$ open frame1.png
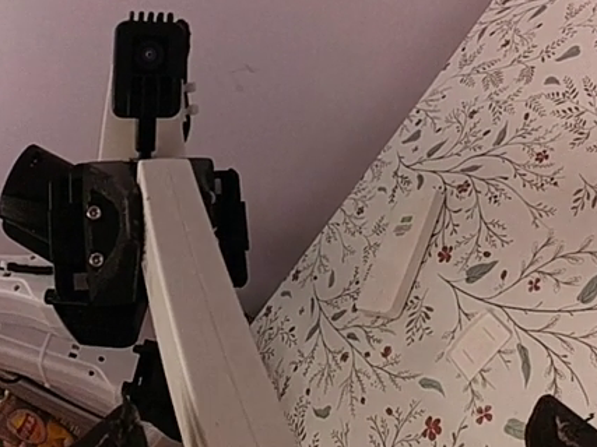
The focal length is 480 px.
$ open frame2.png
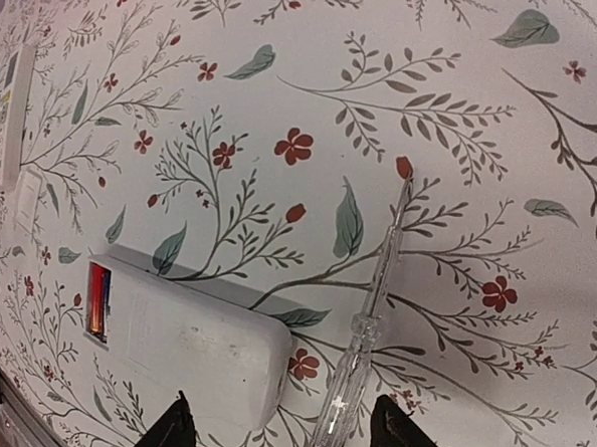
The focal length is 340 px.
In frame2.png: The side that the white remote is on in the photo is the left.
